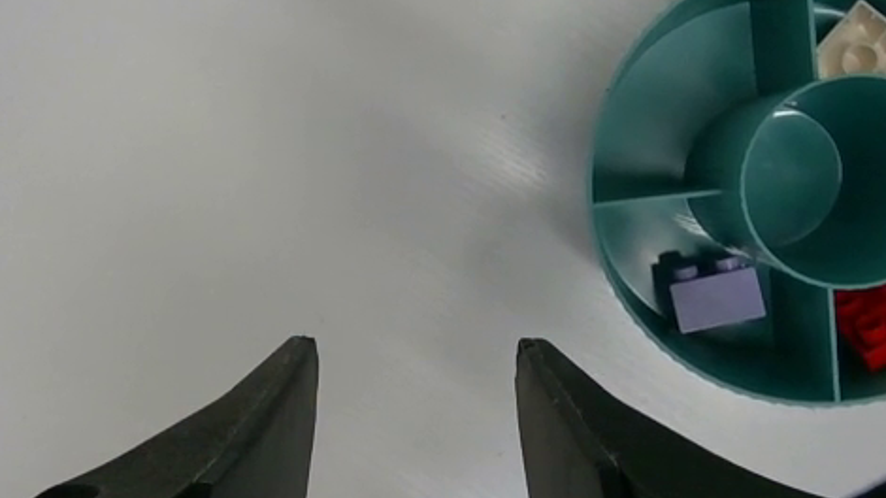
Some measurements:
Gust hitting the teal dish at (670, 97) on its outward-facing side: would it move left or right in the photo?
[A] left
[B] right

A

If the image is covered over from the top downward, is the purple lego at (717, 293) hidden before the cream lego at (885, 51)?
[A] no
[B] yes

A

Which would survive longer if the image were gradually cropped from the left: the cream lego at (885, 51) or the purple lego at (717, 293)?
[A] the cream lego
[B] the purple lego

A

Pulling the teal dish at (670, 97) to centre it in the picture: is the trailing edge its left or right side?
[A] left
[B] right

B

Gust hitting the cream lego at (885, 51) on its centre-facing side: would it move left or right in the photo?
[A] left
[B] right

B

